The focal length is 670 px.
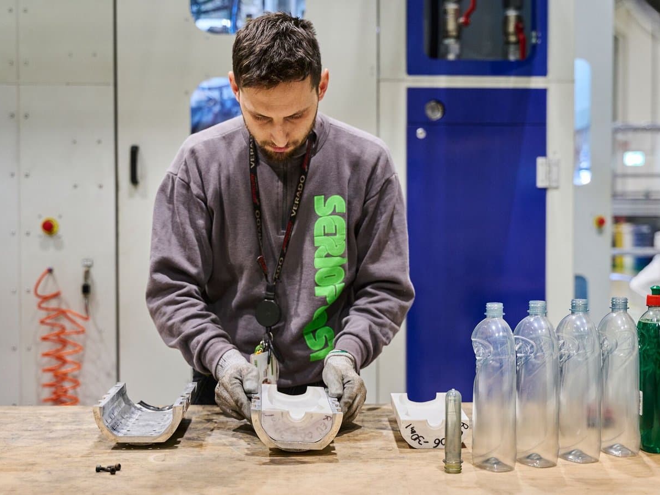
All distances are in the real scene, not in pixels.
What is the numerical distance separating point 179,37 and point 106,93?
375 millimetres

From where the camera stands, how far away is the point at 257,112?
1542 mm

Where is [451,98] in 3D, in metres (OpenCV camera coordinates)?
(0.50, -0.61, 2.76)

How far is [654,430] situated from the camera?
1.30 meters

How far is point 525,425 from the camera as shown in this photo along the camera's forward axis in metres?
1.24

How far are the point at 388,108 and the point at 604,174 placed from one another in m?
1.13

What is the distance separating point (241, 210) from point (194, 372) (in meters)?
0.48

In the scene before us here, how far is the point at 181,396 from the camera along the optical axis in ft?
4.86

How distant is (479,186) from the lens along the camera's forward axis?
2.78 meters

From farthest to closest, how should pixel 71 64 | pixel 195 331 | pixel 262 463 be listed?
pixel 71 64 → pixel 195 331 → pixel 262 463

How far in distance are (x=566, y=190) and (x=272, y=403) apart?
6.08ft

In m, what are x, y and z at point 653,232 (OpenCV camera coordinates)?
(3.27, -0.15, 6.76)

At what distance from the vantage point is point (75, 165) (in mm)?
2766

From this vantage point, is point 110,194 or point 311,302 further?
point 110,194

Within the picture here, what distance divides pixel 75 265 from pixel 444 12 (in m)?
1.86

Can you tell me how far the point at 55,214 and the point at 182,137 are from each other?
61 centimetres

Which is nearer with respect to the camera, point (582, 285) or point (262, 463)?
point (262, 463)

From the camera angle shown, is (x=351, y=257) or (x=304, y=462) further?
(x=351, y=257)

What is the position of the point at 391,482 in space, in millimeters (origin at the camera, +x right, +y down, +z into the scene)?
(108, 410, 1173)

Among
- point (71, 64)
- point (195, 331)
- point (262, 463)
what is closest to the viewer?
point (262, 463)

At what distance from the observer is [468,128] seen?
9.09ft

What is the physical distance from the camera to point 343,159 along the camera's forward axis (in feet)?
5.75

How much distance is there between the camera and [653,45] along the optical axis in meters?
8.20
